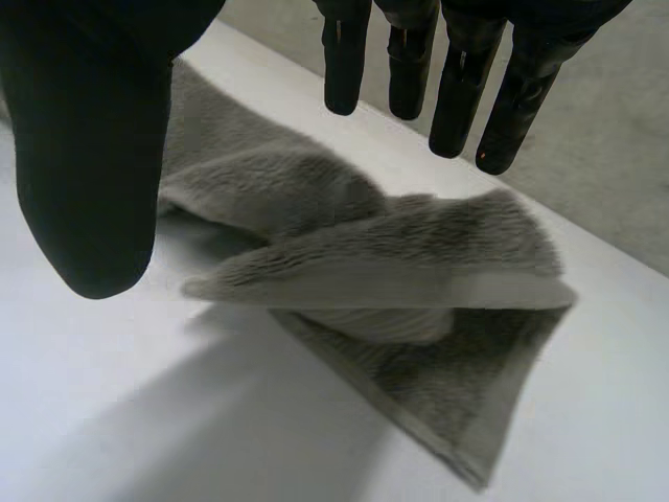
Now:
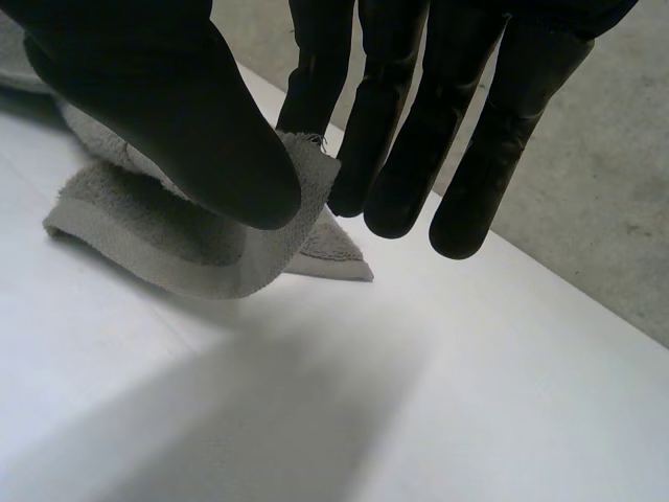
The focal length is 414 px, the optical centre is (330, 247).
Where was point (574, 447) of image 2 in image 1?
[627, 390]
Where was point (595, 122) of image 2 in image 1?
[634, 87]
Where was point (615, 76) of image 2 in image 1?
[655, 40]
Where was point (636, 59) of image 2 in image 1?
out of view
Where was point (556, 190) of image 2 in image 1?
[595, 156]
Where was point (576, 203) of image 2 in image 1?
[615, 167]
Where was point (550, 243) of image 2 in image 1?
[589, 207]
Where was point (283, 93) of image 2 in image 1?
[320, 77]
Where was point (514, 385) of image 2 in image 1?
[569, 340]
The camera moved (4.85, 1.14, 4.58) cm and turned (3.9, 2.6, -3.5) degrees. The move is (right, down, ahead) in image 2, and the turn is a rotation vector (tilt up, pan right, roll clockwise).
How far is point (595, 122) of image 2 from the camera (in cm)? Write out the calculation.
Match in image 1: (634, 87)
Lens distortion: small
Without the rotation = (634, 87) rotated by (-3.9, -2.6, 3.5) degrees = (608, 140)
Shift in y = 140 - 122 = 18 px
Pixels from centre = 140 - 247 = -107 px
Depth = (focal length * move down - pixels from centre * move ahead) / shift = (414 * 1.14 - (-107) * 4.58) / 18 = (471.96 - (-490.06)) / 18 = 962.02 / 18 = 53.4 cm
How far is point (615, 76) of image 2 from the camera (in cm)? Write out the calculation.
Match in image 1: (655, 40)
Lens distortion: small
Without the rotation = (655, 40) rotated by (-3.9, -2.6, 3.5) degrees = (627, 98)
Shift in y = 98 - 76 = 22 px
Pixels from centre = 98 - 247 = -149 px
Depth = (focal length * move down - pixels from centre * move ahead) / shift = (414 * 1.14 - (-149) * 4.58) / 22 = (471.96 - (-682.42)) / 22 = 1154.38 / 22 = 52.5 cm
